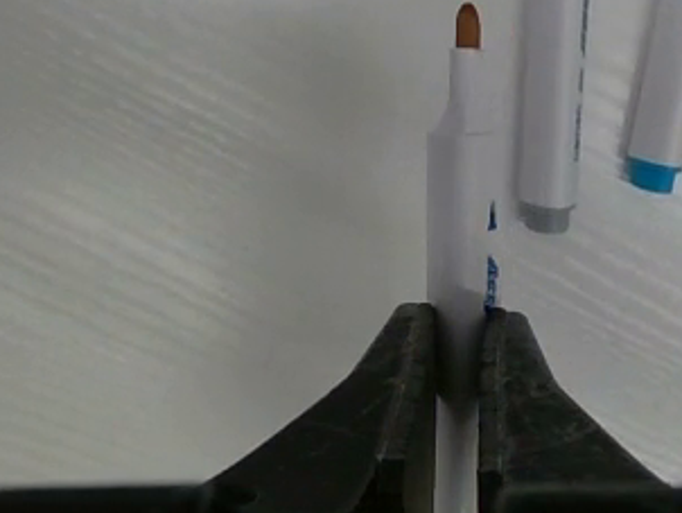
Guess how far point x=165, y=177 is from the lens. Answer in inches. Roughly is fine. 8in.
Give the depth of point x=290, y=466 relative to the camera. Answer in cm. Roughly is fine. 9cm.
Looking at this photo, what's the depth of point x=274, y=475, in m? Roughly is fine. 0.08m.
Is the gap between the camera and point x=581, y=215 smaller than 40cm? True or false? True.
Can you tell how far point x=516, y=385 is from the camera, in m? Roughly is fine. 0.11m.
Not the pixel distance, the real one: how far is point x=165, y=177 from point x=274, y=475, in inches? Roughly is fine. 5in.
